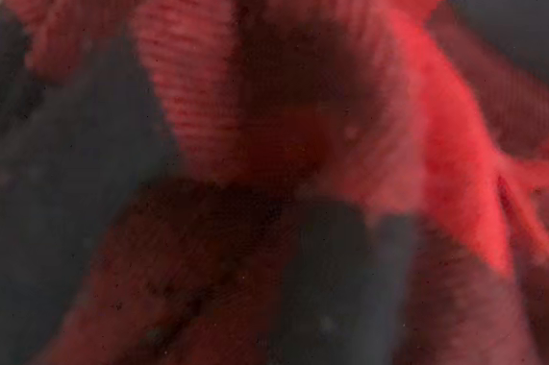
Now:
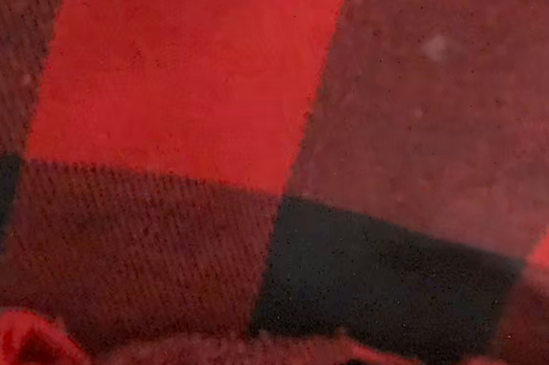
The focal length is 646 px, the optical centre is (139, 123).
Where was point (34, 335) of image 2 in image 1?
moved
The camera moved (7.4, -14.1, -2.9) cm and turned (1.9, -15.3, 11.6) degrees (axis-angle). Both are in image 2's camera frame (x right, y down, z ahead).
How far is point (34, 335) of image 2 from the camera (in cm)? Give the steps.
Same point in image 1: it moved, so can't triangulate
Depth ≈ 7.7 cm
